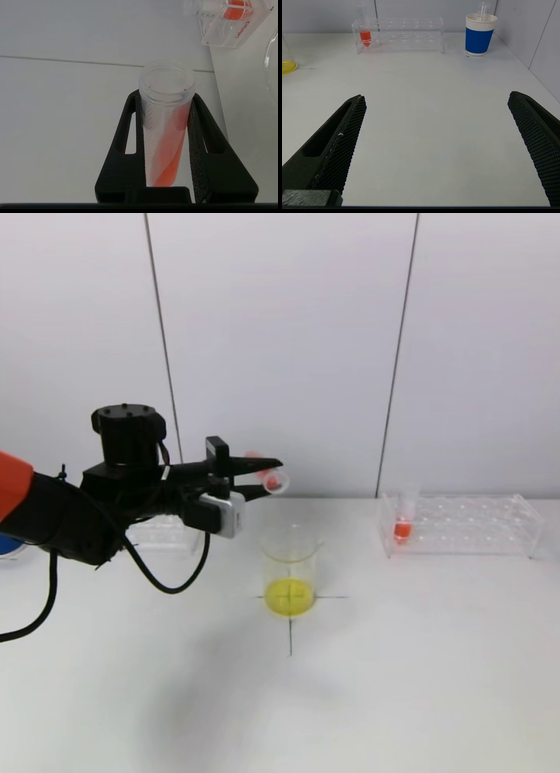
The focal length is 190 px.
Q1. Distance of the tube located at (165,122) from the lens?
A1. 11.4 centimeters.

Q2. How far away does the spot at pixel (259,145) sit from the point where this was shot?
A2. Around 30.6 centimeters.

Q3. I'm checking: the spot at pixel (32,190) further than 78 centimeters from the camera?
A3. no

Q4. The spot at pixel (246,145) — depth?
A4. 33.4 centimeters from the camera.

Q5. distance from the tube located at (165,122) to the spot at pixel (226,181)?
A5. ~5.4 centimeters

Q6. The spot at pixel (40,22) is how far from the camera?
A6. Depth: 44.2 centimeters.

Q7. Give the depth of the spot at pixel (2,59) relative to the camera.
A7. It's about 40.1 centimeters away.

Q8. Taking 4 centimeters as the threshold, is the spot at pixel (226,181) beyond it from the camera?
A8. yes

